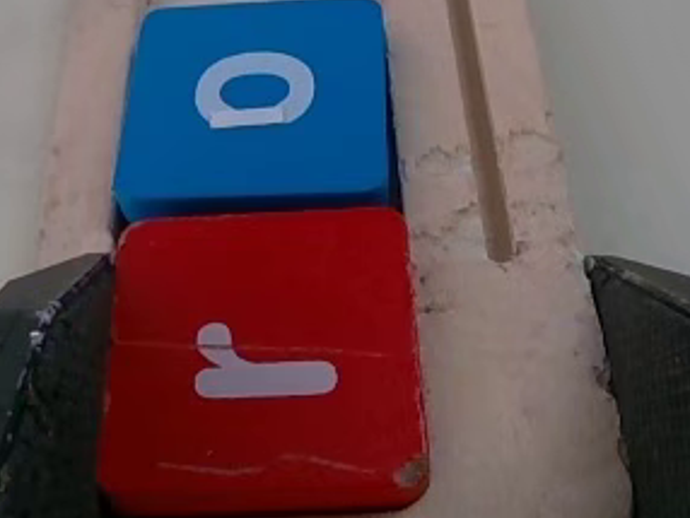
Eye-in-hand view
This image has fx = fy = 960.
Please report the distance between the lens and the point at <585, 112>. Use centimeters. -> 12.0
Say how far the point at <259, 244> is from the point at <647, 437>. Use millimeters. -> 44
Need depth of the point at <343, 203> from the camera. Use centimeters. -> 10.9
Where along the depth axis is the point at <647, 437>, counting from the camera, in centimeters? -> 9.3
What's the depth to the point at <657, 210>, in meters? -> 0.111
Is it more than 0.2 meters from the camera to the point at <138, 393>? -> No
